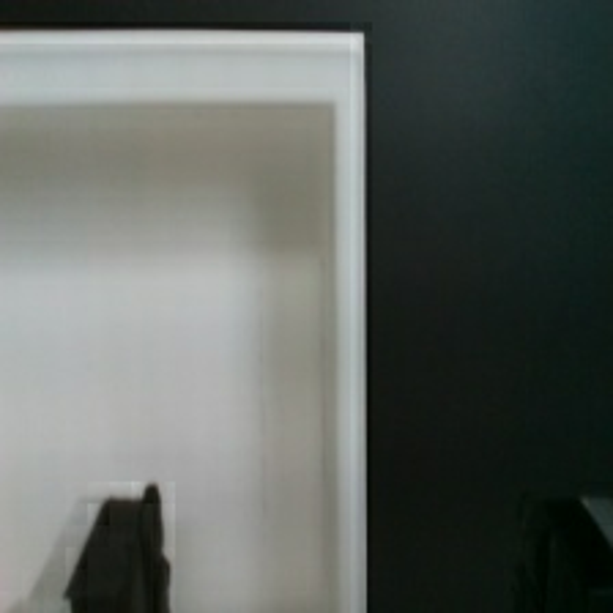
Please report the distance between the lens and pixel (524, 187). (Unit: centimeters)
19.3 centimeters
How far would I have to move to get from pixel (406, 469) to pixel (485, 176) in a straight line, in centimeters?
8.1 centimeters
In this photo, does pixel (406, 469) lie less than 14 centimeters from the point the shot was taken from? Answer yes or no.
no
